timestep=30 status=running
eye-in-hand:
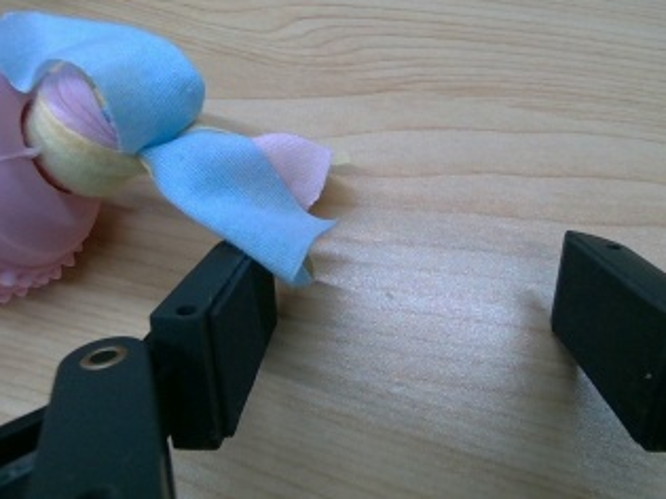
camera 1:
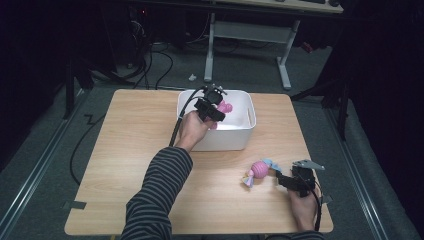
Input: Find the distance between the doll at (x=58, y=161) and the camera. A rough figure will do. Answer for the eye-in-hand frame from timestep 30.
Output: 87mm
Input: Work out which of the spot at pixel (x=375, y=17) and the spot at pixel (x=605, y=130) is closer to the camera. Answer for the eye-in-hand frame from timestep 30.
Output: the spot at pixel (x=605, y=130)
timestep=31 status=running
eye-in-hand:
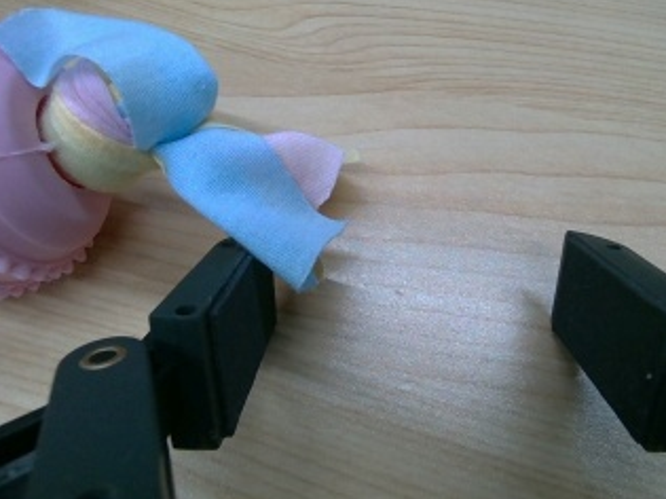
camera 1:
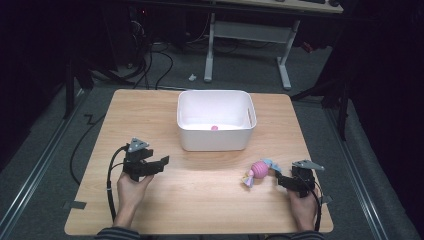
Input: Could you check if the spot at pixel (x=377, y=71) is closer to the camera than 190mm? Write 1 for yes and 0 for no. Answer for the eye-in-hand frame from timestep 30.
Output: 1
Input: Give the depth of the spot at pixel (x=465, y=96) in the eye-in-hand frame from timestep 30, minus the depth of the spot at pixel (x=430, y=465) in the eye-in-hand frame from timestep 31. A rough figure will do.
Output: 46mm
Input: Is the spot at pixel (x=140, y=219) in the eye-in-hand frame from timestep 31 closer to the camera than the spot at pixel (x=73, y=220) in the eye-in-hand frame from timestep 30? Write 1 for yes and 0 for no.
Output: 0
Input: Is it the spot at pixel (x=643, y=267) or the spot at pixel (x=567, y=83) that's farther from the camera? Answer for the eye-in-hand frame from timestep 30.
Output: the spot at pixel (x=567, y=83)
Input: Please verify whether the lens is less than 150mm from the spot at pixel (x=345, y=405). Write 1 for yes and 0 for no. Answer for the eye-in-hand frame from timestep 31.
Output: 1
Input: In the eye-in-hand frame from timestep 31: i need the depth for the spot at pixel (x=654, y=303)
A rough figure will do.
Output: 61mm
